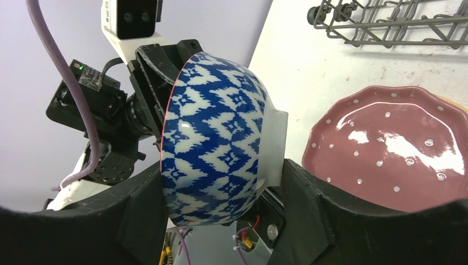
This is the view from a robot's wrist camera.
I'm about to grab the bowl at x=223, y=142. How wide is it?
6.5 centimetres
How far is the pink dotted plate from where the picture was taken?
29.3 centimetres
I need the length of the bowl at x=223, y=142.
9.2 centimetres
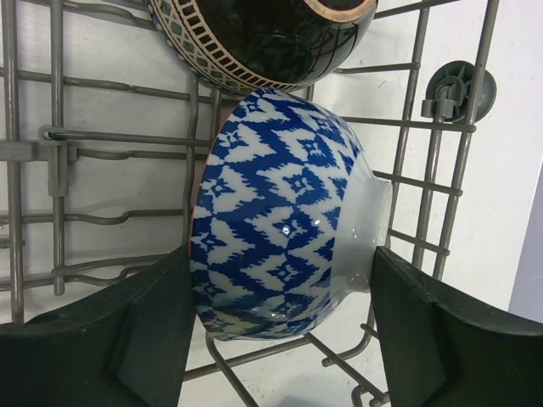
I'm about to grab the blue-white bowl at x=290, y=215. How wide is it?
6.3 centimetres
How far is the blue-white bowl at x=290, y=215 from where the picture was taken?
11.1 centimetres
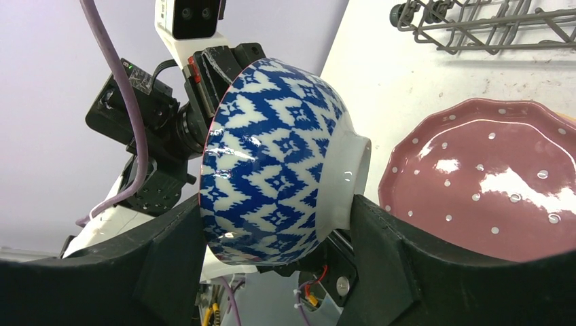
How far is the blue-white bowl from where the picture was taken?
12.0 centimetres
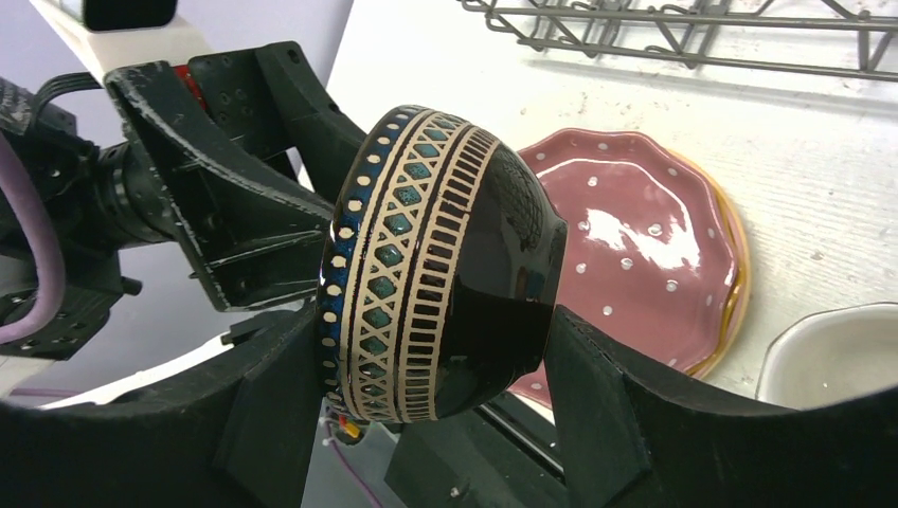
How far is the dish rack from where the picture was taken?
40.2 centimetres
